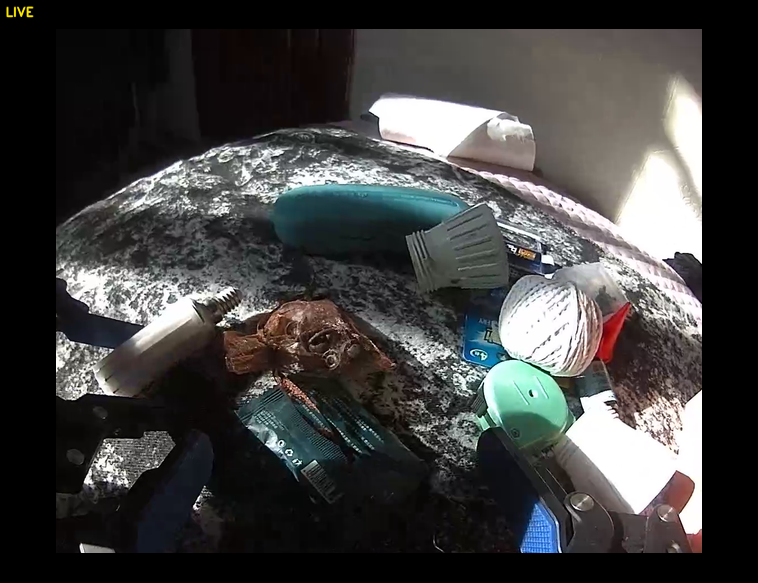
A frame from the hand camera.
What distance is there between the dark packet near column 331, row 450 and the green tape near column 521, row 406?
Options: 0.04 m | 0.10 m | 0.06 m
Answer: 0.10 m
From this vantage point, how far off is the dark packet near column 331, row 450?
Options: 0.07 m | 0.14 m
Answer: 0.14 m
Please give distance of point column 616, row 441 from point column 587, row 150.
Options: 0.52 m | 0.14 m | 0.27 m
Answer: 0.52 m
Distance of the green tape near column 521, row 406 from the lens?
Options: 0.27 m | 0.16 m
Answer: 0.16 m
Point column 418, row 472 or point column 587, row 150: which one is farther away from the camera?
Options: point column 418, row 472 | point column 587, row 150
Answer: point column 587, row 150
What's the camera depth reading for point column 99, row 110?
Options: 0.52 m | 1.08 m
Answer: 1.08 m
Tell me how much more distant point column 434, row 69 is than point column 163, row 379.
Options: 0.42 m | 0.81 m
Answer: 0.42 m
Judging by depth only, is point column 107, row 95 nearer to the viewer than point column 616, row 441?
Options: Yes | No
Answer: No
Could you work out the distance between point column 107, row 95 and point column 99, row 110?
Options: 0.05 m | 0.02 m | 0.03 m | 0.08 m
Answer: 0.08 m
